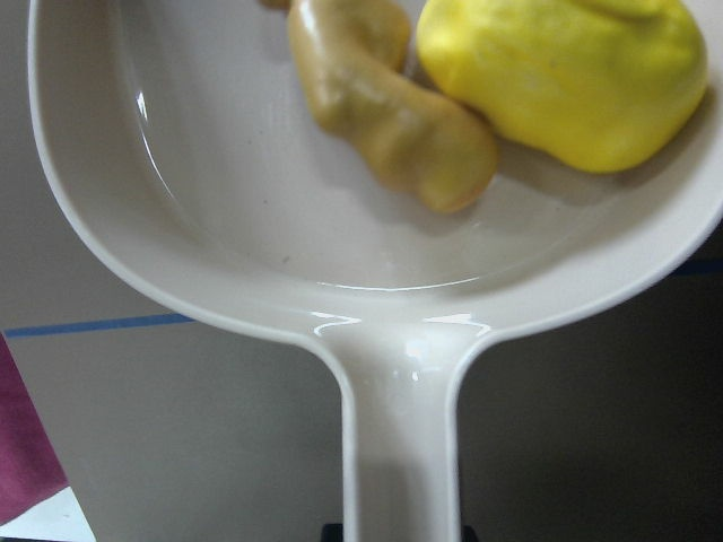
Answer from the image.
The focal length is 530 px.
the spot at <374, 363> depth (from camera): 0.145 m
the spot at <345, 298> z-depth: 0.177 m
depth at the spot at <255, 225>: 0.191 m
